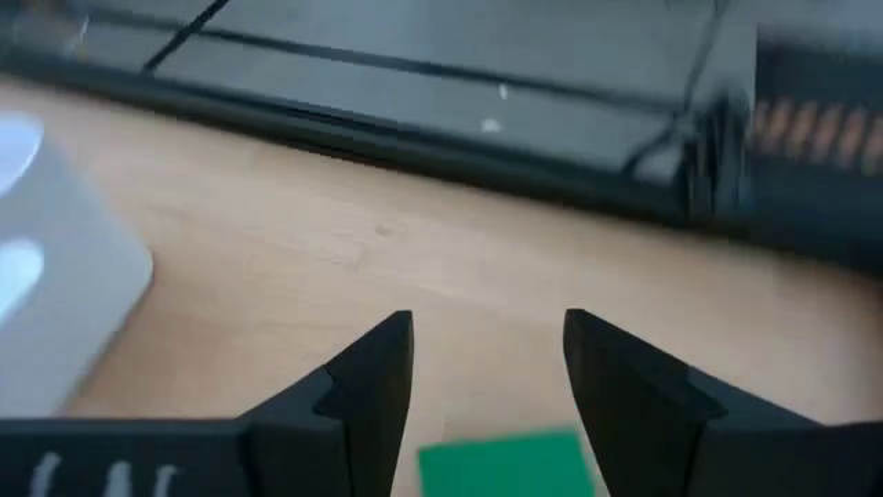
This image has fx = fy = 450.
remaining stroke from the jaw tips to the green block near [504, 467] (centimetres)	2.3
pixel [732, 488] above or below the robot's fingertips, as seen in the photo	below
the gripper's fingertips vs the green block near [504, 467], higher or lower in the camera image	higher
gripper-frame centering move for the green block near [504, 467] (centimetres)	right by 1.1, then down by 6.9
